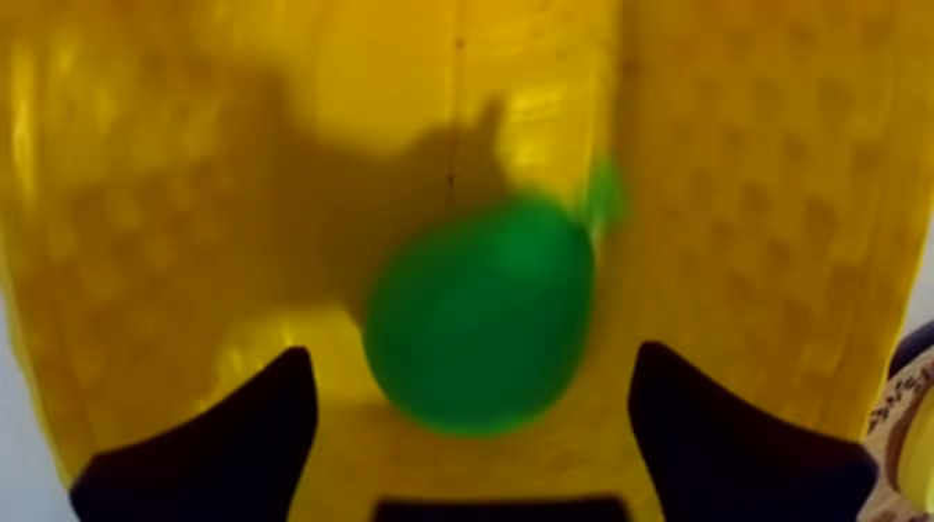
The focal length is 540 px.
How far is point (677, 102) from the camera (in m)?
0.16
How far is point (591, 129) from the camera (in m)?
0.18
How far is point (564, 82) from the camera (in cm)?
17.4
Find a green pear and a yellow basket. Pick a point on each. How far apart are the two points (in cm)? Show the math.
Green pear: pixel (480, 317), depth: about 18.3 cm
Yellow basket: pixel (167, 208), depth: about 12.0 cm
Gap in the image plane: about 8.6 cm
Depth gap = 18.3 - 12.0 = 6.3 cm
Distance = sqrt(gap in the image plane^2 + depth gap^2) = sqrt(8.6^2 + 6.3^2) = 10.7 cm
